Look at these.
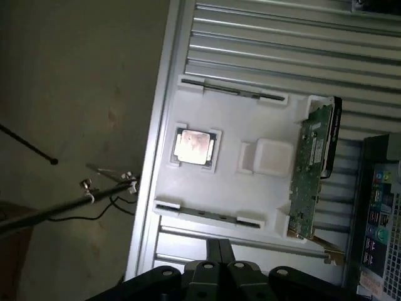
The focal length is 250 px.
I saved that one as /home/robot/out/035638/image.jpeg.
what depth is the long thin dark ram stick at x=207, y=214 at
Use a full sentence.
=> The distance from the camera to the long thin dark ram stick at x=207, y=214 comes out to 0.32 m.
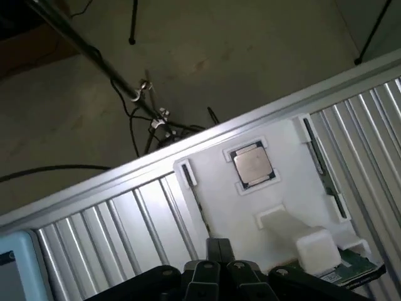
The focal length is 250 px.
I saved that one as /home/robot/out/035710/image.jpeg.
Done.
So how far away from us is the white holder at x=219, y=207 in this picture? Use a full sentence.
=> In camera coordinates, the white holder at x=219, y=207 has a depth of 0.33 m.
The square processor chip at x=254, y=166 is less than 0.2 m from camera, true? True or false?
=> False
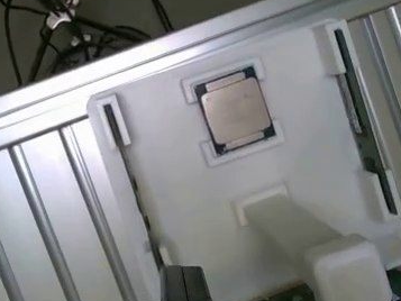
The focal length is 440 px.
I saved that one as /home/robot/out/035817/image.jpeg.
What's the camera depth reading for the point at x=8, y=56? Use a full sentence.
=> The depth of the point at x=8, y=56 is 1.09 m.
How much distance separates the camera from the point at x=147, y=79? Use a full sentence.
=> The depth of the point at x=147, y=79 is 0.31 m.
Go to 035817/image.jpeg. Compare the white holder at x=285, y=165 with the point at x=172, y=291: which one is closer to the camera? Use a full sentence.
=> Between the white holder at x=285, y=165 and the point at x=172, y=291, the one more in the foreground is the point at x=172, y=291.
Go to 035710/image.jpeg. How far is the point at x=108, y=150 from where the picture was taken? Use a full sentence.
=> The depth of the point at x=108, y=150 is 1.20 m.
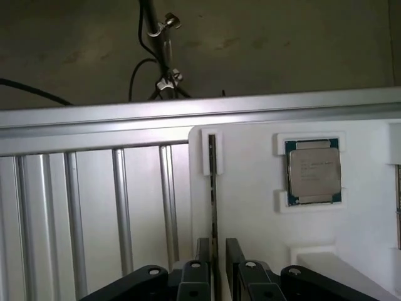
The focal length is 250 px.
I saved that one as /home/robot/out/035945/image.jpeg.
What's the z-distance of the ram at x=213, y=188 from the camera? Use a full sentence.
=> The image puts the ram at x=213, y=188 at a depth of 0.19 m.
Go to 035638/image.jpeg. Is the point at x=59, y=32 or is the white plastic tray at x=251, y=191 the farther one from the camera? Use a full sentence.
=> Between the white plastic tray at x=251, y=191 and the point at x=59, y=32, the one that lies farther from the camera is the point at x=59, y=32.
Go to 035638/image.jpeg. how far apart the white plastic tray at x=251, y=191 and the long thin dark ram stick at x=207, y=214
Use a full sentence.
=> The distance of the white plastic tray at x=251, y=191 from the long thin dark ram stick at x=207, y=214 is about 0.07 m.
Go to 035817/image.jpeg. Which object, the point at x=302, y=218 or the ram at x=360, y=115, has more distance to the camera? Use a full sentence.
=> Given the point at x=302, y=218 and the ram at x=360, y=115, the farther one from the lens is the ram at x=360, y=115.
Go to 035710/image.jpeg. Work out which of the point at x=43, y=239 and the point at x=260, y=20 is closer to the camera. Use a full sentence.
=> Between the point at x=43, y=239 and the point at x=260, y=20, the one closer to the camera is the point at x=43, y=239.
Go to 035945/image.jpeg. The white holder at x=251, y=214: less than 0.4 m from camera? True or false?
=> True
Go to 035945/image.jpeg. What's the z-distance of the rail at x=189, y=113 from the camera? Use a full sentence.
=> Measured from the camera, the rail at x=189, y=113 is 0.21 m away.
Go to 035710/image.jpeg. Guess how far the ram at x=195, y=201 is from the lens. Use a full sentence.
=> Seen from the camera, the ram at x=195, y=201 lies at a depth of 0.31 m.
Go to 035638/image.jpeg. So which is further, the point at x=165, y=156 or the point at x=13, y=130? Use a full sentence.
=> As for the point at x=165, y=156 and the point at x=13, y=130, the farther away is the point at x=13, y=130.
